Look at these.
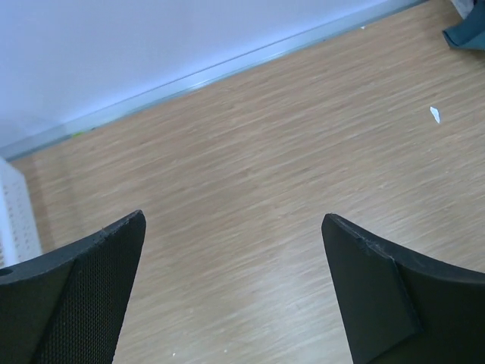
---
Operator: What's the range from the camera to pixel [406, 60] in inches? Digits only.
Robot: 19.2
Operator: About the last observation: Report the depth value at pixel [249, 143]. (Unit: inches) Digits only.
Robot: 18.4
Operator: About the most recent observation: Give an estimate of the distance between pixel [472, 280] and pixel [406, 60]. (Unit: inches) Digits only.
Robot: 20.8
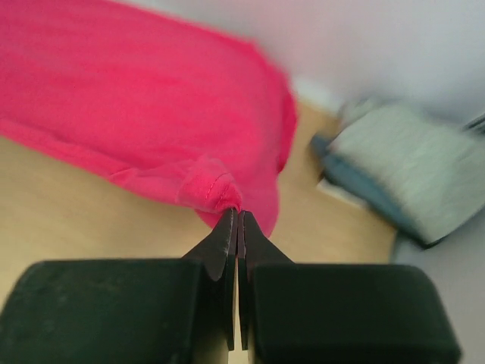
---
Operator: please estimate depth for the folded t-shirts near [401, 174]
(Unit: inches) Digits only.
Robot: 17.1
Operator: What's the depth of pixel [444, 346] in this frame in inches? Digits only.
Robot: 1.2
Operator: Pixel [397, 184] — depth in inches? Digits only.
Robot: 17.3
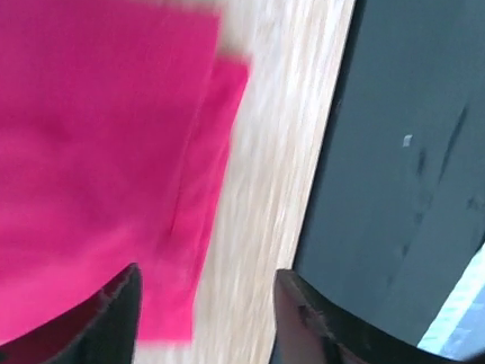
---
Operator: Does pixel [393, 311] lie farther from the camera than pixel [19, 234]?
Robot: yep
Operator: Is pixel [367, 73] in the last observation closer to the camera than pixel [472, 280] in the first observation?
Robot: nope
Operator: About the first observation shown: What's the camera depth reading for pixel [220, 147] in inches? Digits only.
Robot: 18.5
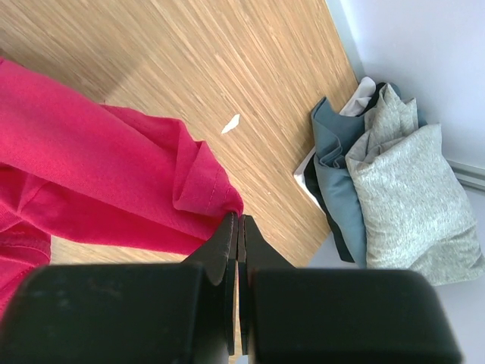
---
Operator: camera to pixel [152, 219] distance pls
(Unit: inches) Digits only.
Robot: 6.2
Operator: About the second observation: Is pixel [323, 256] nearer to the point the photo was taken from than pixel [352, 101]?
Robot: yep
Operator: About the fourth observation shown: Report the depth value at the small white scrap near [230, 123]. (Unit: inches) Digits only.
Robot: 13.2
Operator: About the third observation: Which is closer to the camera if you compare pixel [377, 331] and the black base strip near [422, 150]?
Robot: pixel [377, 331]
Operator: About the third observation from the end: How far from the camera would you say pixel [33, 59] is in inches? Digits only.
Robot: 17.1
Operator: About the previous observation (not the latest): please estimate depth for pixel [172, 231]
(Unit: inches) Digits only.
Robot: 8.1
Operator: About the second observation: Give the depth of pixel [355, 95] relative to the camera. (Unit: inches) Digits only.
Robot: 23.9
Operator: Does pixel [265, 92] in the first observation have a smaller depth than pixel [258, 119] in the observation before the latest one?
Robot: nope
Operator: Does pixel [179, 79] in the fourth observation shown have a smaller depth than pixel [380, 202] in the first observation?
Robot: yep
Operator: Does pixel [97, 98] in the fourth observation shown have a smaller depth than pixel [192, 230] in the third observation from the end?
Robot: yep
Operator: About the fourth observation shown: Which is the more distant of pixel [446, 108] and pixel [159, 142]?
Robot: pixel [446, 108]
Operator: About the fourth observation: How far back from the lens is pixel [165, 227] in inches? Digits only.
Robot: 6.6
